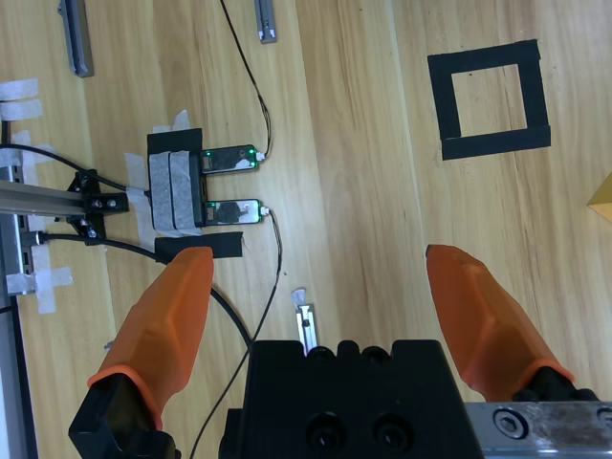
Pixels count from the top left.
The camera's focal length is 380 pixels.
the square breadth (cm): 10.3
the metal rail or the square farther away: square
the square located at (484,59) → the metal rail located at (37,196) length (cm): 41.1
